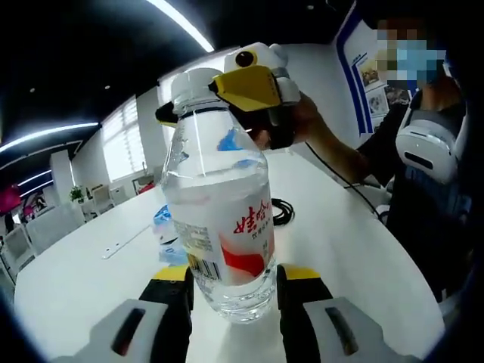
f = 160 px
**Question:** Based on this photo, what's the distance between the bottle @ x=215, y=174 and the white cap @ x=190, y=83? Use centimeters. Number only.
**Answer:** 5.0

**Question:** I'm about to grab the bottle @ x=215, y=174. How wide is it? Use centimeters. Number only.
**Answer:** 5.1

